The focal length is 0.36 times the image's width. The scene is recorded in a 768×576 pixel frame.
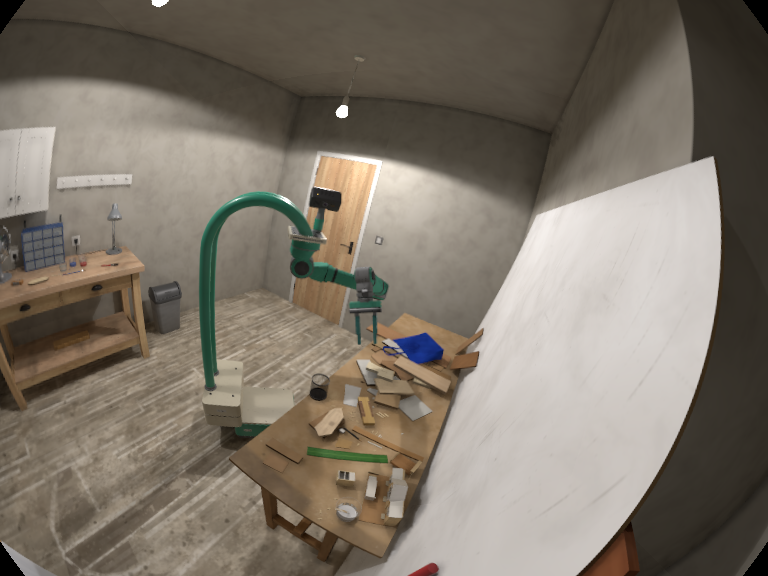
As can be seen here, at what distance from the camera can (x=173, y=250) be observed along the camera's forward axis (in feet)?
7.557

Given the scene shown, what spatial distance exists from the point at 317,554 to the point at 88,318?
2703 millimetres

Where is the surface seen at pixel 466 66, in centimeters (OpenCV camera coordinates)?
(58.5, -157.1, 146.6)

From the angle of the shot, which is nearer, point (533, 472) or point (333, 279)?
point (533, 472)

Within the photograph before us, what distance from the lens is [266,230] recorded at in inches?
139.12

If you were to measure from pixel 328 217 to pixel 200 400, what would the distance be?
7.866ft

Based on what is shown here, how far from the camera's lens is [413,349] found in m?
1.738

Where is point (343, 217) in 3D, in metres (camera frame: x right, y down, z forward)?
(-0.469, -0.816, 3.116)

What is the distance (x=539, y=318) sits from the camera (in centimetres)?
75.0

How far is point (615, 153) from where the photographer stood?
0.527 m

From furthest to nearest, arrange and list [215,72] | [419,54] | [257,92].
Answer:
[257,92] → [215,72] → [419,54]

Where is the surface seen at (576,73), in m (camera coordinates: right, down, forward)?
(1.128, -1.257, 0.994)

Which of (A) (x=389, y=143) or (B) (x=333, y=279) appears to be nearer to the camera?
(B) (x=333, y=279)

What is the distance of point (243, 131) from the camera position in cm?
250.9

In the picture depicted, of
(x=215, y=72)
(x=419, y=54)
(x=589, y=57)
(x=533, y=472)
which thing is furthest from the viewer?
(x=215, y=72)

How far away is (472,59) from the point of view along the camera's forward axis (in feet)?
4.409

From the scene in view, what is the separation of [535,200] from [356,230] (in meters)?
1.937

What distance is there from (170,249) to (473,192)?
3140 mm

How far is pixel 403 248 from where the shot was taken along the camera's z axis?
2.906m

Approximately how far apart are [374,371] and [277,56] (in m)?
2.726

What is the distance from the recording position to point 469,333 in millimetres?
2806

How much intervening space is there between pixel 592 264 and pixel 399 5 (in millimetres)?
1583
